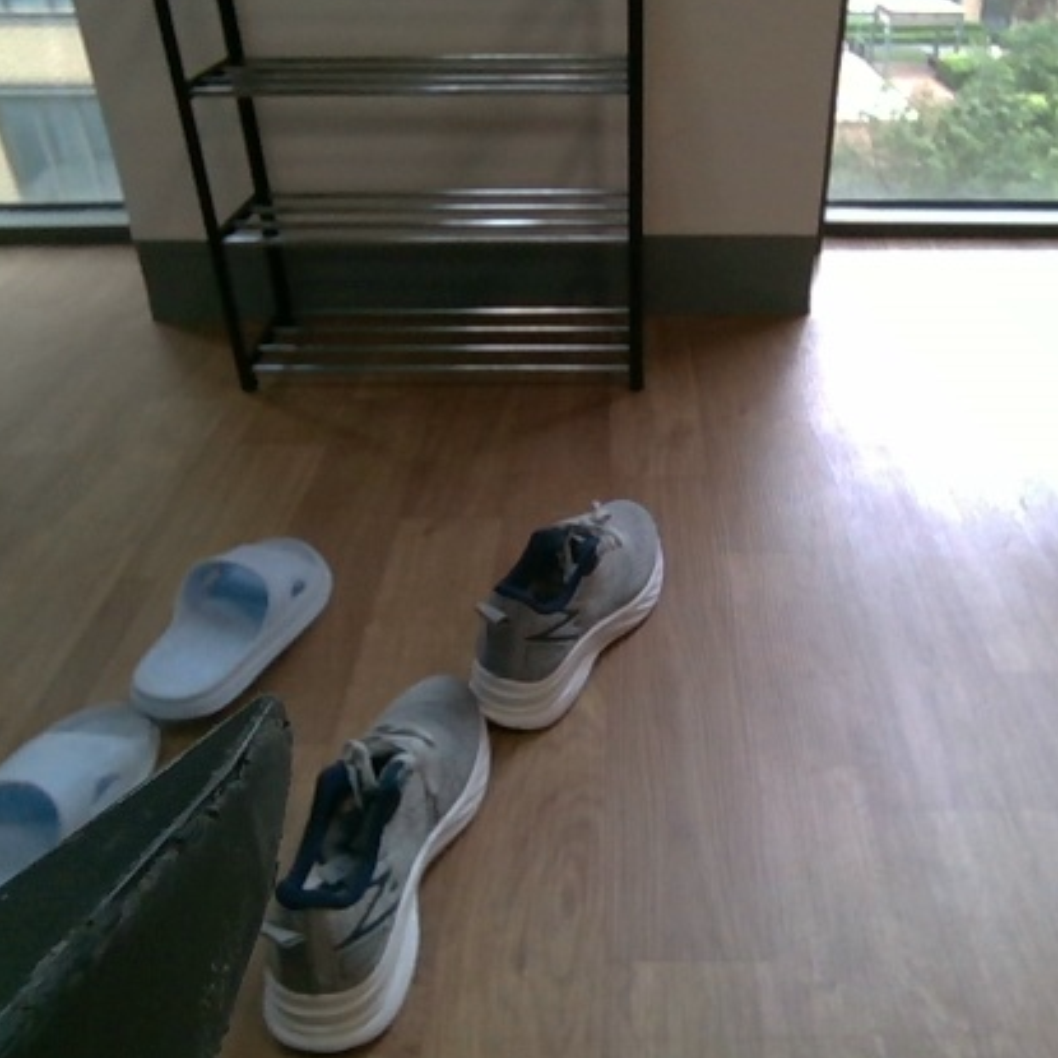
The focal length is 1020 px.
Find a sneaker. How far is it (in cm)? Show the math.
Location: (587, 577)
Endpoints: (513, 569), (605, 646)
Size in pixels = √((605 - 513)² + (646 - 569)²) = 120 px
Actual size ≈ 9.8 cm
Depth = focal length · actual size / size in pixels = 1020 · 9.8 / 120 = 83.3 cm
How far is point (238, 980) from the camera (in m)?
0.090
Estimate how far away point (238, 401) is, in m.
1.249
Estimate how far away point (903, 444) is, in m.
1.166
